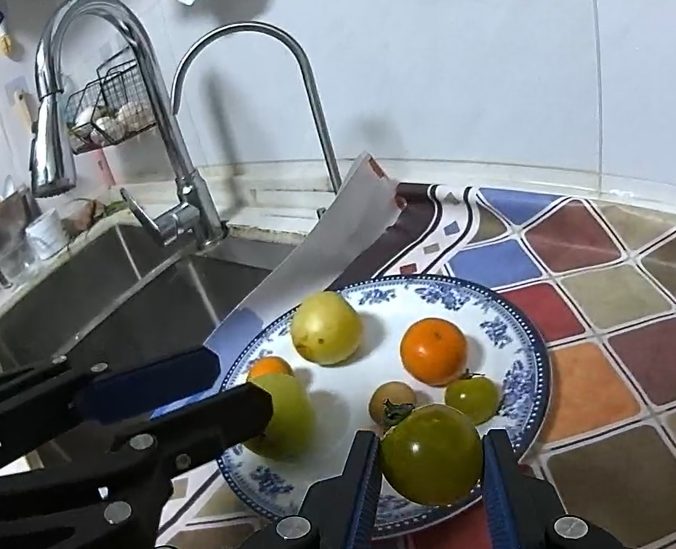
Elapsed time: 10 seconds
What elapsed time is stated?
10 seconds
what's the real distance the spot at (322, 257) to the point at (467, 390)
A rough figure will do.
210 mm
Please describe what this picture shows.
The picture shows a robotic gripper grasping a round green fruit above a blue-and-white patterned plate of assorted fruit, on a colourful tiled-pattern surface beside a kitchen sink.
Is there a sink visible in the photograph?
Yes, there is.
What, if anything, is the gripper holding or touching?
The gripper is holding a round green fruit that resembles a tomato.
